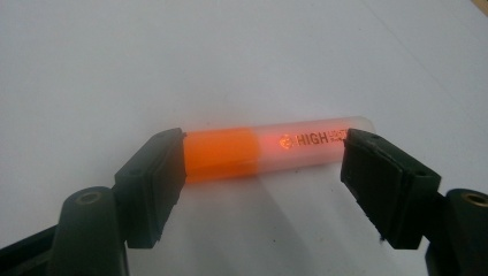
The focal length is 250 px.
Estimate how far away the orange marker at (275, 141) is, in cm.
13.1
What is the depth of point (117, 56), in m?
0.138
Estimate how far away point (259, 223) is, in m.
0.125
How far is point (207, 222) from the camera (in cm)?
11.9
